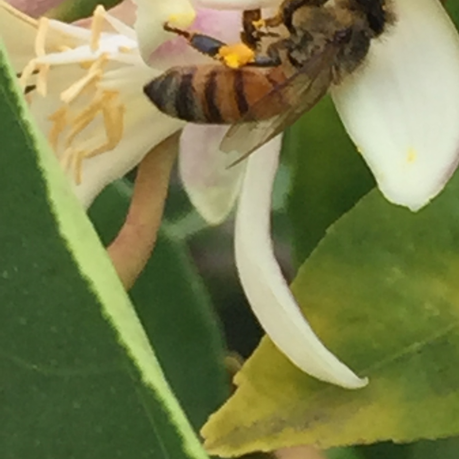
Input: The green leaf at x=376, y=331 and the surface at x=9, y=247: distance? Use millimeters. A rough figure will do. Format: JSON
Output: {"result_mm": 35}
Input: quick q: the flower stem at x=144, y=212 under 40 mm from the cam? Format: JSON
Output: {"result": false}
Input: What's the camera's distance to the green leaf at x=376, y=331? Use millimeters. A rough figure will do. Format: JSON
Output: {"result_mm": 95}
